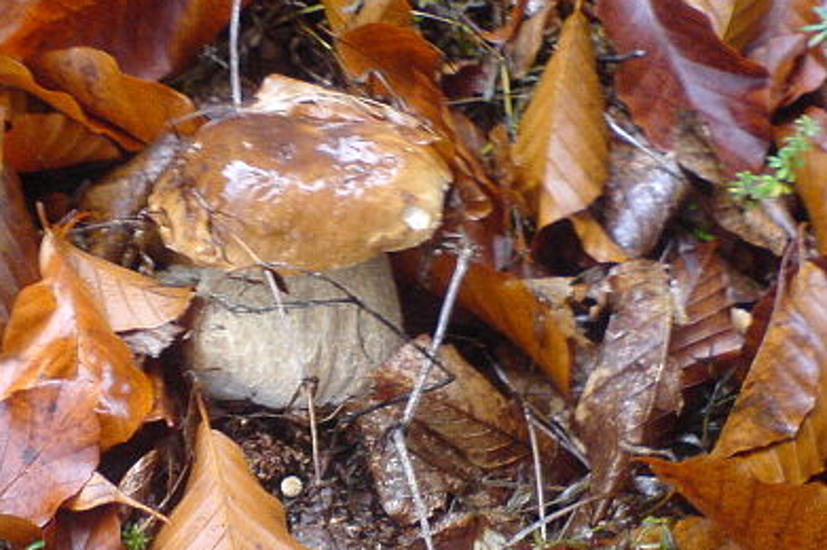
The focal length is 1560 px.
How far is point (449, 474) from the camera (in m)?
0.445
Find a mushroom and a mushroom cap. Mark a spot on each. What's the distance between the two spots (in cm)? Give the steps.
Mushroom: at (299, 237), depth ≈ 40.5 cm
Mushroom cap: at (301, 189), depth ≈ 40.2 cm
Difference across the image ≈ 1.2 cm
Depth difference = 40.5 - 40.2 = 0.3 cm
Straight-line distance = √(difference across the image² + depth difference²) = √(1.2² + 0.3²) = 1.2 cm
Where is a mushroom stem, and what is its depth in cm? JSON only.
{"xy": [292, 333], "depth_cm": 45.6}
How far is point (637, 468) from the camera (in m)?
0.431
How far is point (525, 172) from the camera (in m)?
0.469
